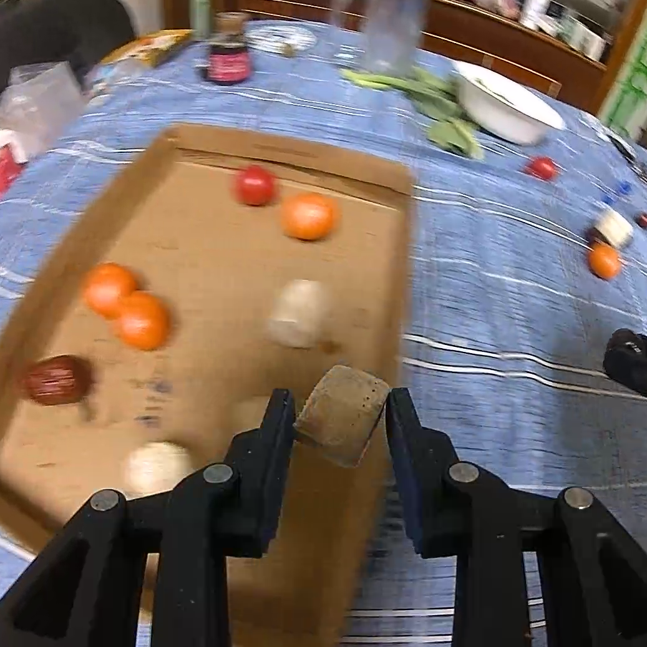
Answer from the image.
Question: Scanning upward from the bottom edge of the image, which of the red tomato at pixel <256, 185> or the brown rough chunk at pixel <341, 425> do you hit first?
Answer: The brown rough chunk.

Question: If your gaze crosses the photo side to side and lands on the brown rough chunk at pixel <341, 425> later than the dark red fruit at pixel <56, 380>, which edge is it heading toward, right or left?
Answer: Right.

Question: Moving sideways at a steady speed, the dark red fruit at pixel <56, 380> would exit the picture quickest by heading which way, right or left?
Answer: Left.

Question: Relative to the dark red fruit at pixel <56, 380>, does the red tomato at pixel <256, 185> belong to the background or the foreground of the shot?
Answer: The background.

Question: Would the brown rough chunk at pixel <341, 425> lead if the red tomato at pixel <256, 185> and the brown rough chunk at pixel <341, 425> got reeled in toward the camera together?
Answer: Yes.

